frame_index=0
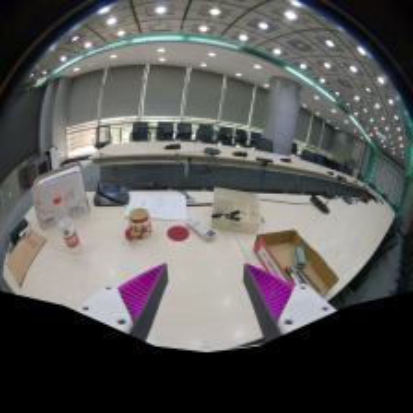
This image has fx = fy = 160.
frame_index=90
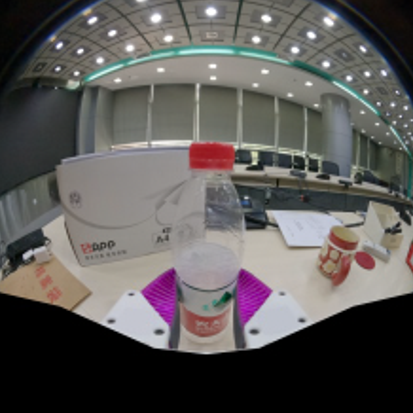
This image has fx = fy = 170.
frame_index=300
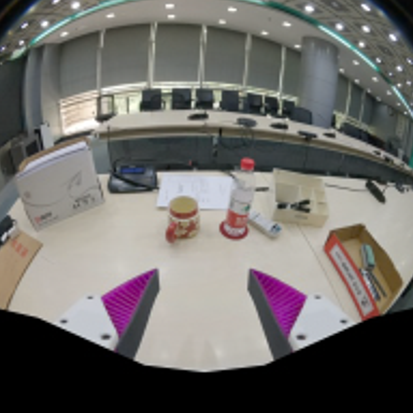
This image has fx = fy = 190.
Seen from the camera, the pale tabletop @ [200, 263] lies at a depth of 18.4 inches.
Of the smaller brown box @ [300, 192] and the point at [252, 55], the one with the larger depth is the point at [252, 55].
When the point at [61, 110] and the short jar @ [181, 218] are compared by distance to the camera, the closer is the short jar @ [181, 218].
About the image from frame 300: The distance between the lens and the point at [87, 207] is 22.8 inches.
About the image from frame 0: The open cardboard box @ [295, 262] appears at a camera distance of 21.4 inches.
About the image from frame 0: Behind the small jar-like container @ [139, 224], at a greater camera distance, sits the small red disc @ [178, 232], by 3.9 inches.
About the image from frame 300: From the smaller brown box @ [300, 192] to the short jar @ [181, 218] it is 17.1 inches.
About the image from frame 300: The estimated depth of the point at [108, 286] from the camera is 14.9 inches.
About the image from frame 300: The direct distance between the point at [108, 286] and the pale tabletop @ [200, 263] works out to 9.6 inches.
